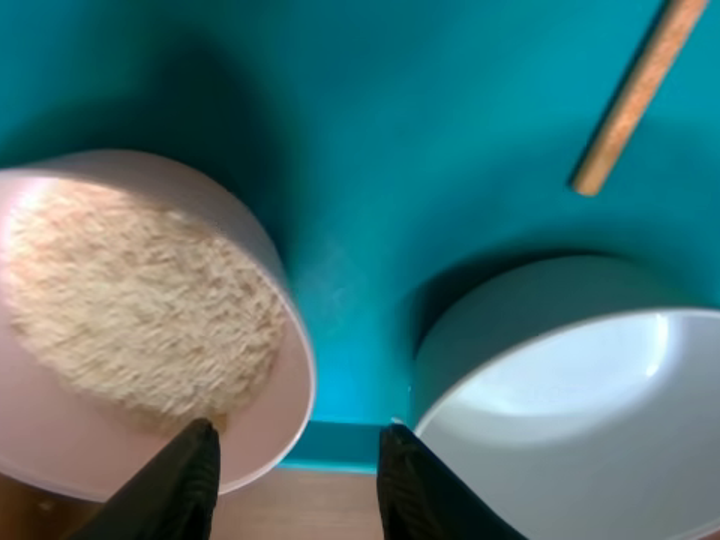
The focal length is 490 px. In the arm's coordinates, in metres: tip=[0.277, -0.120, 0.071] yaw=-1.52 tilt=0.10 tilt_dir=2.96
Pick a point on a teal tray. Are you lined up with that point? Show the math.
Teal tray: pixel (390, 119)
Spot straight below the gripper: (303, 247)
Offset right in the image: about 0.024 m
Offset up in the image: about 0.042 m
Image right, in the arm's axes = (cos(yaw), sin(yaw)) = (cos(-1.52), sin(-1.52)) = (0.051, -0.999)
Image up, in the arm's axes = (-sin(yaw), cos(yaw)) = (0.999, 0.051)
Move = offset right * image right + offset up * image up = 0.024 * (0.051, -0.999) + 0.042 * (0.999, 0.051) = (0.043, -0.022) m
Goal = tip + move = (0.277, -0.120) + (0.043, -0.022) = (0.320, -0.142) m
Distance to move = sqrt(0.043^2 + (-0.022)^2) = 0.048 m
Lined up (within 0.02 m)? 0.048 >= 0.02, so no
